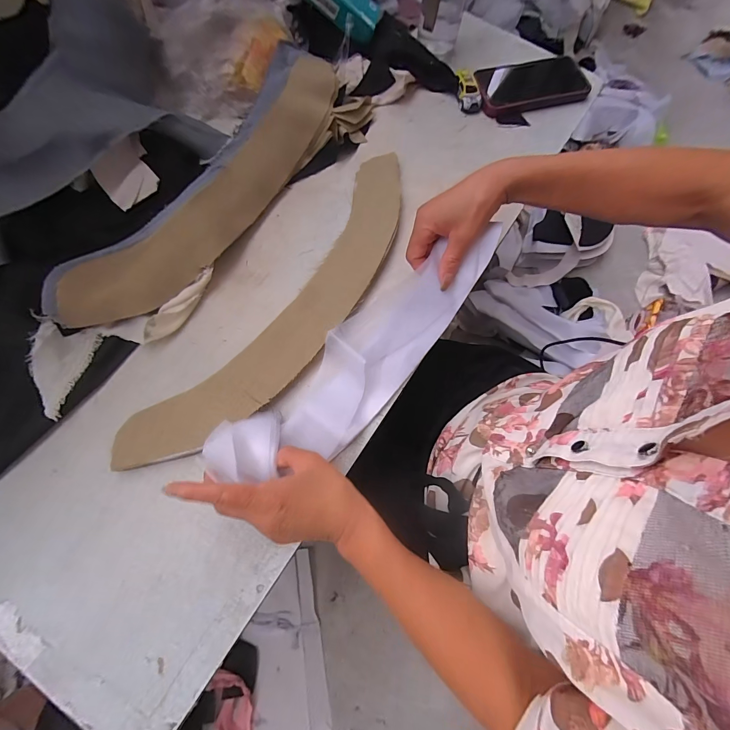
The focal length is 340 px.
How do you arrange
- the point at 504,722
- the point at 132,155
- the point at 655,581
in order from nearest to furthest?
the point at 655,581
the point at 504,722
the point at 132,155

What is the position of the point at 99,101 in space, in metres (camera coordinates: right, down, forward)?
(-0.292, -0.290, 0.379)

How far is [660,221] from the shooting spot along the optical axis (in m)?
0.331

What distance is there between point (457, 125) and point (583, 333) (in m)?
0.529

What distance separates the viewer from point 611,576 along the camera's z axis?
164 millimetres

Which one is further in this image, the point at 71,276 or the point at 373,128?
the point at 373,128

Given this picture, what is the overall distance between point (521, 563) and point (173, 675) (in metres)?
0.321

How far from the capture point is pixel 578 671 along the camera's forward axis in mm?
172

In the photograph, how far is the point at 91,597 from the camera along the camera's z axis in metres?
0.320

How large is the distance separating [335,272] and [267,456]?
22.0 centimetres

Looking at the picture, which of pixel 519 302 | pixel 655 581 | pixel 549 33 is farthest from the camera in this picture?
pixel 549 33

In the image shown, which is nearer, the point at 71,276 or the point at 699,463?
the point at 699,463

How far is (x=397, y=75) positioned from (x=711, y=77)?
1379mm

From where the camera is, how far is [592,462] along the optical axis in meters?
0.216

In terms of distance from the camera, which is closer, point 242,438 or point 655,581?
point 655,581

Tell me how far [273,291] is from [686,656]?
414 mm

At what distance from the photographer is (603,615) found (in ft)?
0.530

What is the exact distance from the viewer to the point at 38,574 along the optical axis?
32.4cm

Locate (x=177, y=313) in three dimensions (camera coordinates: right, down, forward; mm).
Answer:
(-210, -57, 384)

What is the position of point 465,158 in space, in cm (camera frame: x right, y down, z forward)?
(14.0, -28.7, 47.9)

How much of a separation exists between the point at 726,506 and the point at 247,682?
0.820m

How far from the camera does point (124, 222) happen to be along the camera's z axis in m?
0.395

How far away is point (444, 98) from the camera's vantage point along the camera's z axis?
1.684ft
